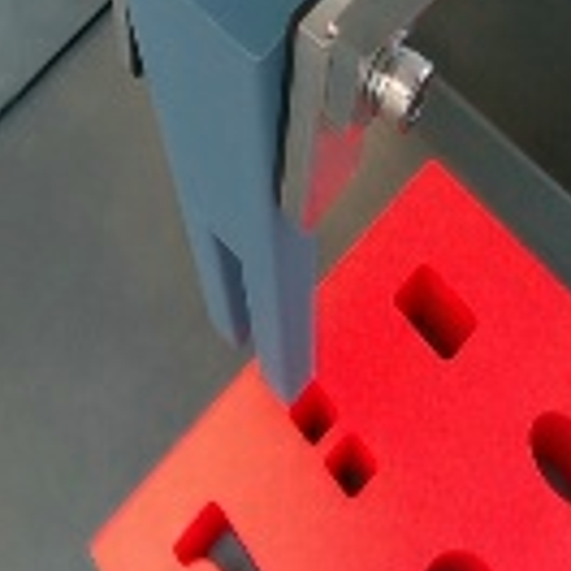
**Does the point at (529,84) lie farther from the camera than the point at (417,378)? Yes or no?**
Yes.

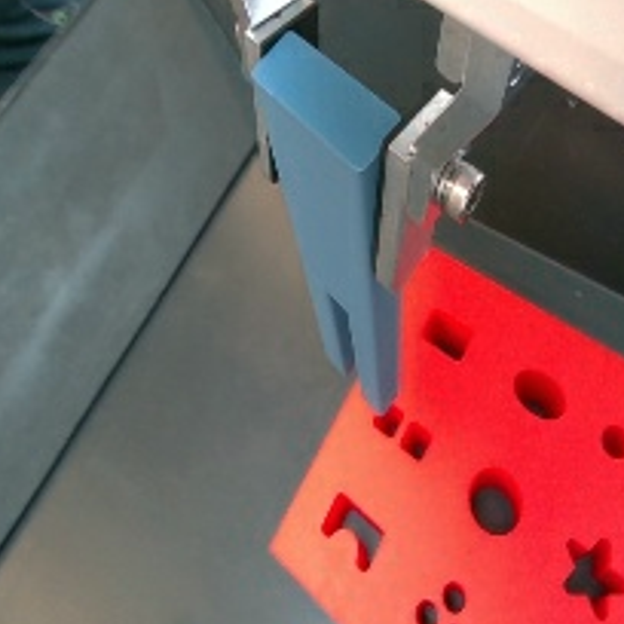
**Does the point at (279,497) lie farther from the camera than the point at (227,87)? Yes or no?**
No.

